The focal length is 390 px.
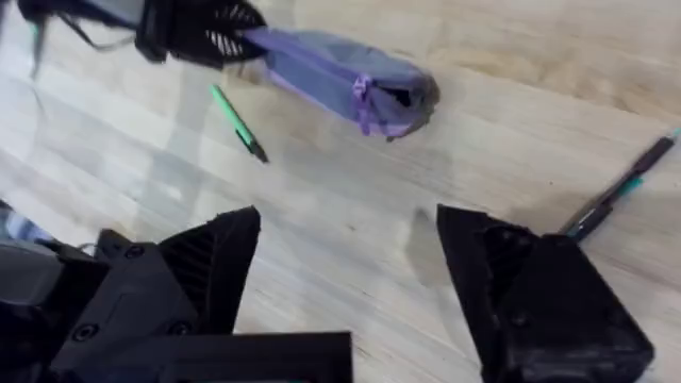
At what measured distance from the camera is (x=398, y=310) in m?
0.43

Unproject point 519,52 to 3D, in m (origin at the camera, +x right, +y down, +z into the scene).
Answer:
(0.178, -0.136, 0.397)

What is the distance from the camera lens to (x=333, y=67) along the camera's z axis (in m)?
0.38

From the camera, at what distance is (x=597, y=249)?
0.36m

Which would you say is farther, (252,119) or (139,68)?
(139,68)

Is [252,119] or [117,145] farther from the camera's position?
[117,145]

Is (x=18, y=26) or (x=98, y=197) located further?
(x=18, y=26)

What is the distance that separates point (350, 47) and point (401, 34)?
7.8cm

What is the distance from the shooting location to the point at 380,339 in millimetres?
438

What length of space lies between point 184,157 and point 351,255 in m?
0.29

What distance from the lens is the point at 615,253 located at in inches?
14.05

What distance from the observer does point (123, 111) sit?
61.5cm

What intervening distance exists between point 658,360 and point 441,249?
206 millimetres

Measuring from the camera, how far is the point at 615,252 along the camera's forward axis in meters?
0.36

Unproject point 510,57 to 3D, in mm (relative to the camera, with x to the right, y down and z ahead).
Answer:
(169, -132, 400)

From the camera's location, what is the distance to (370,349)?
44.2cm

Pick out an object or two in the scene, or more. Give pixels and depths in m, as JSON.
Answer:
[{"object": "green pen", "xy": [235, 121], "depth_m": 0.520}, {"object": "bag", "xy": [341, 75], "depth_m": 0.374}, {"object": "dark pen", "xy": [617, 192], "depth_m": 0.352}]

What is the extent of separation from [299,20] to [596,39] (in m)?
0.33
